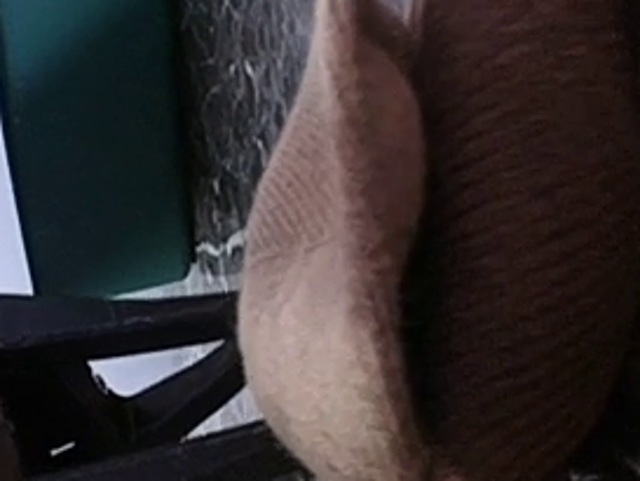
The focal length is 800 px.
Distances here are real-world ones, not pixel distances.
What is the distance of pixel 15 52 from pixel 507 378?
0.30 metres

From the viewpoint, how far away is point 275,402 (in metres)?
0.09

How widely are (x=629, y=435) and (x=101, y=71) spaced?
0.30m

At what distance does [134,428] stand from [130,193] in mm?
185

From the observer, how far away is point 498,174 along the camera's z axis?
0.234ft

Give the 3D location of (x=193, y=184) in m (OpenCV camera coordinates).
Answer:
(-0.060, -0.027, 0.378)

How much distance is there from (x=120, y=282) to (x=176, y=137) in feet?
0.27

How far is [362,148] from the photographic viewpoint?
0.07 meters

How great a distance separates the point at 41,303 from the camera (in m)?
0.19

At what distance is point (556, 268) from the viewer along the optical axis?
0.07m

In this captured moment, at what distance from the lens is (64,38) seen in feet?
1.05

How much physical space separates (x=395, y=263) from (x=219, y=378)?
0.14 m

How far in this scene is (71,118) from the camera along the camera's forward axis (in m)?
0.34

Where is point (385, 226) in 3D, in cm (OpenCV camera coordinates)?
(0.6, -0.1, 7.2)

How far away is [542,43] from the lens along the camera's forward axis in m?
0.07

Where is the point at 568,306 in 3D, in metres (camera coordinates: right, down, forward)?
(0.022, 0.006, 0.071)

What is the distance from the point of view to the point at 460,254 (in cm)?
7.3

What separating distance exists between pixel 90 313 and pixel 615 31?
0.15 meters
